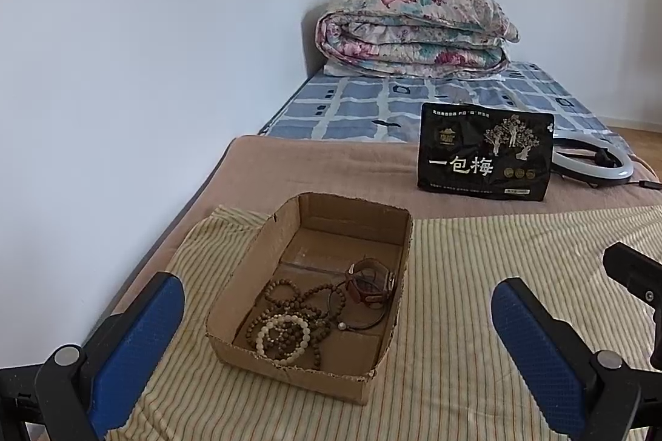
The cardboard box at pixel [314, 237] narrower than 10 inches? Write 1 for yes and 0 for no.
1
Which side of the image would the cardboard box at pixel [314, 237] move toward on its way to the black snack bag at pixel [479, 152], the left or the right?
right
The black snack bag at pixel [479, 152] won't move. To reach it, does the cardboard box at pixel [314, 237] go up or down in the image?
up
